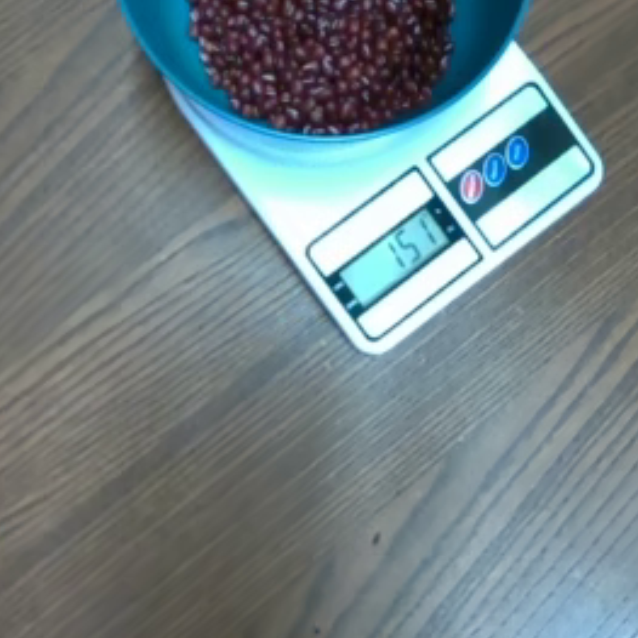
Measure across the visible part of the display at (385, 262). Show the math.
Physical size ≈ 5.2 cm
Endpoints: (350, 290), (437, 224)
Apparent size = √((437 − 350)² + (290 − 224)²) = 109 px
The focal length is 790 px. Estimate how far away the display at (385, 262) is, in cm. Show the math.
Depth = focal length × physical size / apparent size = 790 × 5.2 / 109 = 37.7 cm
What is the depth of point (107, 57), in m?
0.398
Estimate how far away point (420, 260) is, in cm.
37.5
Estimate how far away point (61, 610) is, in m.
0.355
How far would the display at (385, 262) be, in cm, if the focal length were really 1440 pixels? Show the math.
Depth = focal length × physical size / apparent size = 1440 × 5.2 / 109 = 68.7 cm
